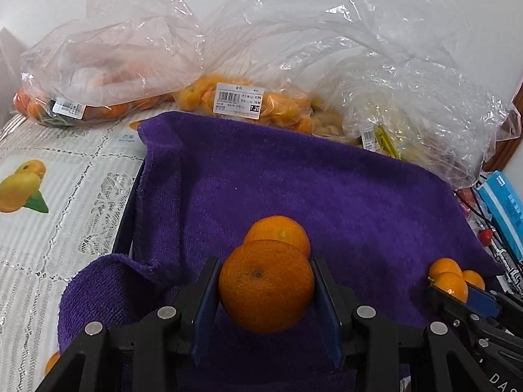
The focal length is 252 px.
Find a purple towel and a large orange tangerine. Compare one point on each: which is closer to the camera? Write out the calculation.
Purple towel: pixel (311, 185), depth ≈ 23.3 cm
Large orange tangerine: pixel (264, 285), depth ≈ 9.2 cm
Comparison: 9.2 < 23.3
Closer: large orange tangerine
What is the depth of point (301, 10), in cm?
11.5
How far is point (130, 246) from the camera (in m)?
0.123
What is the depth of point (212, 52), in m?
0.172
